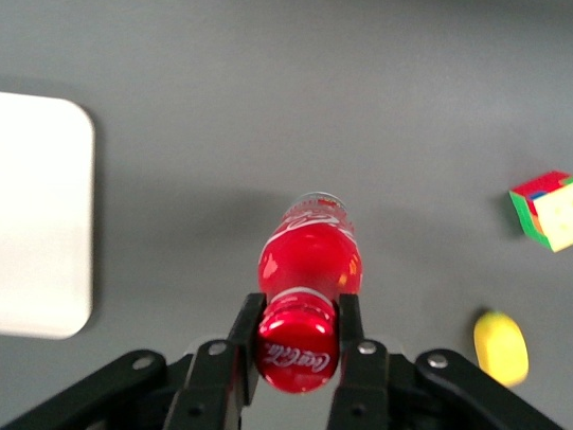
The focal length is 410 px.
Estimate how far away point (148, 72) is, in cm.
39.5
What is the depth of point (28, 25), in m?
0.384
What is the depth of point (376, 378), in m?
0.094
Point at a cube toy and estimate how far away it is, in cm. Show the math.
Position in the image: (555, 210)
Edges: (543, 175), (571, 245)
Size in pixels = √((571 - 543)² + (245 - 175)²) = 75 px
Actual size ≈ 7.3 cm
Distance = focal length · actual size / size in pixels = 410 · 7.3 / 75 = 39.9 cm
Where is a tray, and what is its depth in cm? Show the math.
Position in the image: (32, 219)
Edges: (37, 96), (37, 337)
Size in pixels = 337 - 96 = 241 px
Actual size ≈ 25.5 cm
Distance = focal length · actual size / size in pixels = 410 · 25.5 / 241 = 43.4 cm
